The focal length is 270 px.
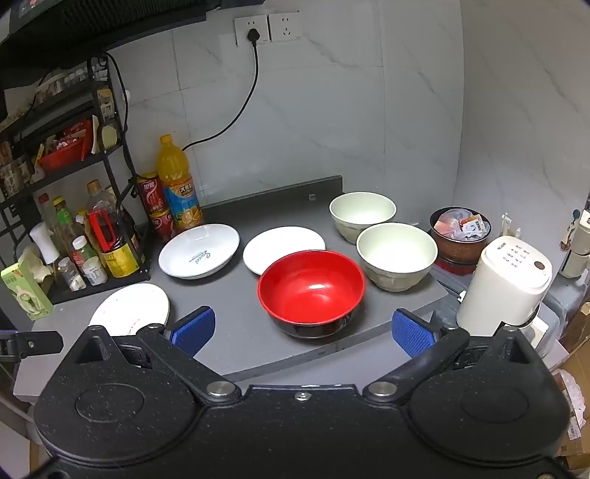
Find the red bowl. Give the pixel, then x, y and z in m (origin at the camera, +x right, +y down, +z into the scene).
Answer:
(311, 291), at (0.014, 0.085, 0.470)

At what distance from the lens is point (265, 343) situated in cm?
40.9

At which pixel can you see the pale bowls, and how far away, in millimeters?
[362, 215], 654 millimeters

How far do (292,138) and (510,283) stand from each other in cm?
65.8

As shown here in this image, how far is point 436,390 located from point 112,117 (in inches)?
28.92

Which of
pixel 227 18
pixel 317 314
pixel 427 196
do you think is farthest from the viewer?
pixel 427 196

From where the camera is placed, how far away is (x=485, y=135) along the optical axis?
0.78m

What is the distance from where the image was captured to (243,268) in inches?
22.44

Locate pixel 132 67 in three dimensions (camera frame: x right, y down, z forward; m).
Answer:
(-0.419, -0.429, 0.465)

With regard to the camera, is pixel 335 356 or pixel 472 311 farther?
pixel 472 311

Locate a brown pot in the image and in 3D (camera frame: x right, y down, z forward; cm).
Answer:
(459, 239), at (49.9, -1.0, 77.3)

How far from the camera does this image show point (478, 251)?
0.76m

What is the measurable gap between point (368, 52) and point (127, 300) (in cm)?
88.7

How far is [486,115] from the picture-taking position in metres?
0.74

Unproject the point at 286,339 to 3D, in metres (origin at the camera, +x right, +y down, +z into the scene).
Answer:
(-0.027, 0.153, 0.415)

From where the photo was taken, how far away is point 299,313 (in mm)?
439

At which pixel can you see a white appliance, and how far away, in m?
(505, 283), 0.471 m

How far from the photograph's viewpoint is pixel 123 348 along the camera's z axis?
71 millimetres

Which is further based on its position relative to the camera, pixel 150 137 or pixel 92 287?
pixel 150 137

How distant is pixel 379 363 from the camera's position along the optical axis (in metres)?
0.48

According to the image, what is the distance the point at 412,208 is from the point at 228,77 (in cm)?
80.3
